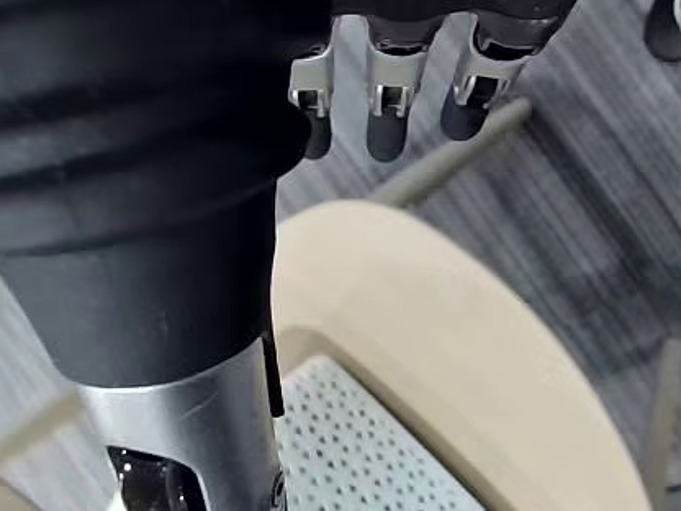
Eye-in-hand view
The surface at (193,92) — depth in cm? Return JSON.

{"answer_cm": 5.0}

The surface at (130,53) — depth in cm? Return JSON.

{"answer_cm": 4.6}

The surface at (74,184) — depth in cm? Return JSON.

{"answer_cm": 4.9}

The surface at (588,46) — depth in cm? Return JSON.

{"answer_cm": 59.4}

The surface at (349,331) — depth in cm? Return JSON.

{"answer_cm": 34.4}

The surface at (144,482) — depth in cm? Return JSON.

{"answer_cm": 6.5}

